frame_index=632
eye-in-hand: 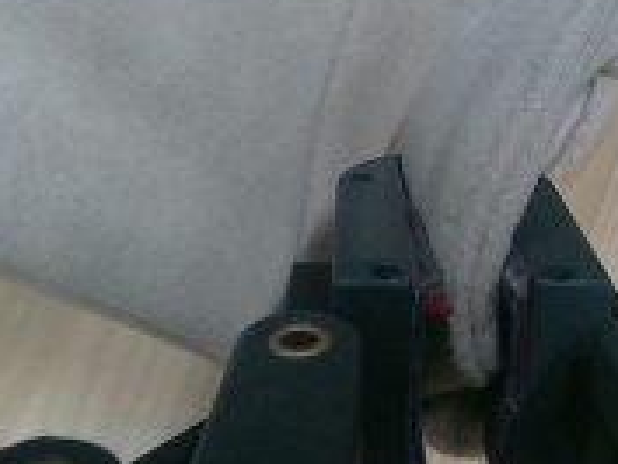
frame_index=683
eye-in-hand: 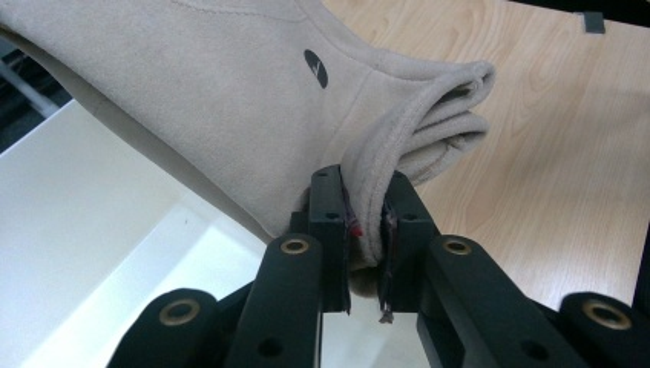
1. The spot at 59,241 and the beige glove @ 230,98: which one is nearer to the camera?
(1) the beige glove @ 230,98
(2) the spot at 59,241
1
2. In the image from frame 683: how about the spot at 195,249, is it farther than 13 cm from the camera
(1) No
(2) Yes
2
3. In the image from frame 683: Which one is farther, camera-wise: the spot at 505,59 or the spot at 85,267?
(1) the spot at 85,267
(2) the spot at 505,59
2
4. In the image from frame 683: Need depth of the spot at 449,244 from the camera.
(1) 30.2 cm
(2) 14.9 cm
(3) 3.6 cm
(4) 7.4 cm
4
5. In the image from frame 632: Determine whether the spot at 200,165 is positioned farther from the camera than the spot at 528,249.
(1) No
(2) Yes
2
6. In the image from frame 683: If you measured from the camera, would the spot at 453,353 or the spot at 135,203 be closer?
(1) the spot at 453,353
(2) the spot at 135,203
1
